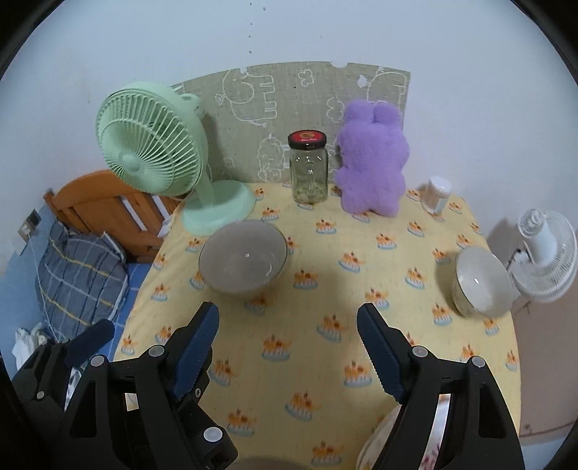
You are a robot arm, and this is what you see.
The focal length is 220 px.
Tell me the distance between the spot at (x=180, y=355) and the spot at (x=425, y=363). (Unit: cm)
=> 9.1
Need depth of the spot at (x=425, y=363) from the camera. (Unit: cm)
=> 6.3
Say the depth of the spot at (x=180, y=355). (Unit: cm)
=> 6.9
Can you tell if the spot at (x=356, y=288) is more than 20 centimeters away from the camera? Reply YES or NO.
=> YES.
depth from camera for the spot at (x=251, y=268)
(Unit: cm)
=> 33.4
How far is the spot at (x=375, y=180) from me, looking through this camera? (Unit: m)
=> 0.361
